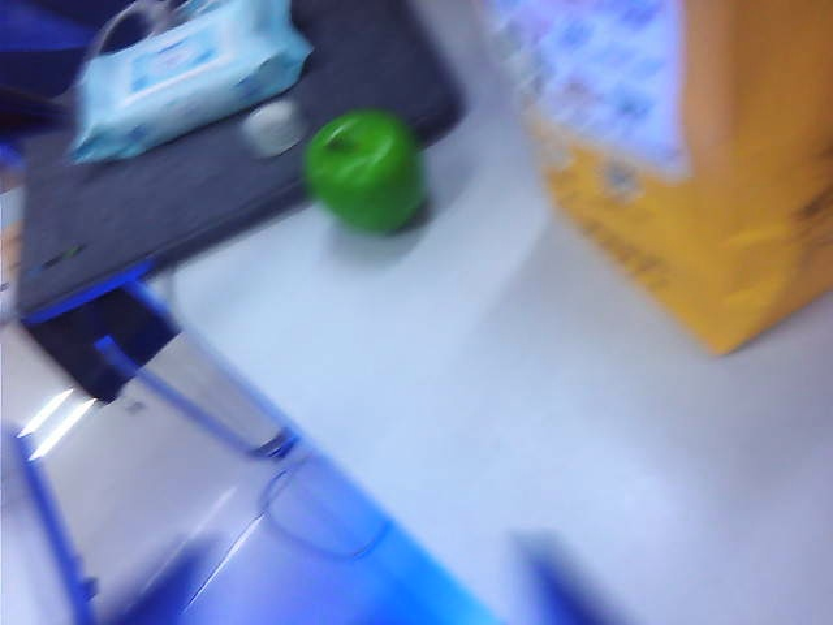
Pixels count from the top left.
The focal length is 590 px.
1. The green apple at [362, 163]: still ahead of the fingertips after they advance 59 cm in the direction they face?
no
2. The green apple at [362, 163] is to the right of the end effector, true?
no
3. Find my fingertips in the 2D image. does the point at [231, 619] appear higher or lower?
lower
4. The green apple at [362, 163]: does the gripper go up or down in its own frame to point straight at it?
down
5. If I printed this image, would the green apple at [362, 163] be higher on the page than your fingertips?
yes
